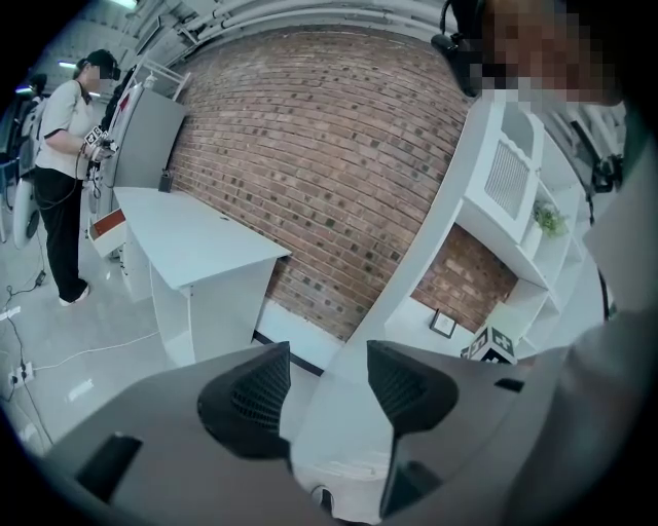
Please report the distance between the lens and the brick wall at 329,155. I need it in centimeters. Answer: 72.9 cm
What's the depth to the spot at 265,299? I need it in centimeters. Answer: 100.4 cm
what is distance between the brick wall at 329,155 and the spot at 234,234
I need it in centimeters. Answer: 64.8 cm
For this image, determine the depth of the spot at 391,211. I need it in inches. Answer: 28.8 in
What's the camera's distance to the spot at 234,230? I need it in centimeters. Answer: 77.0 cm
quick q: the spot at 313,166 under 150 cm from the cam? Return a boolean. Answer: true
